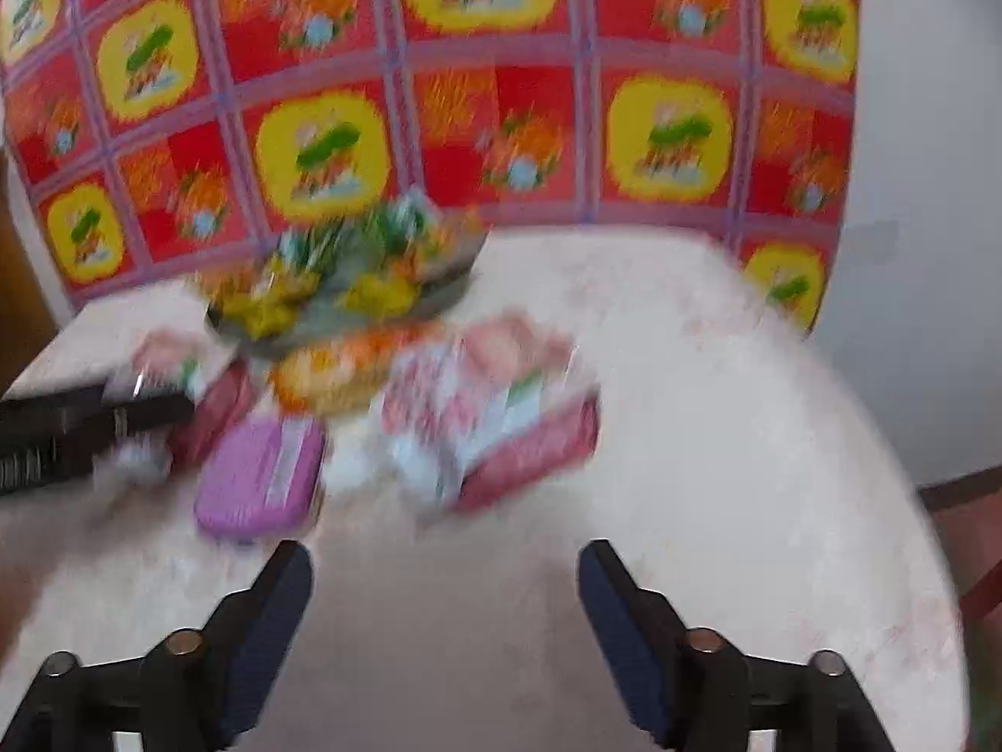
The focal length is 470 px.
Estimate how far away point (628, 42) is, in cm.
25.3
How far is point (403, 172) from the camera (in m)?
0.346
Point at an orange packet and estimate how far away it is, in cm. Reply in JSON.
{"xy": [347, 368], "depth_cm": 18.9}
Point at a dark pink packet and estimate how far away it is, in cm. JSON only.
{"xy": [530, 453], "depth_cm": 14.4}
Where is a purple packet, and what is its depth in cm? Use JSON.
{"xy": [260, 476], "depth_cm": 15.6}
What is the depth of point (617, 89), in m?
0.283
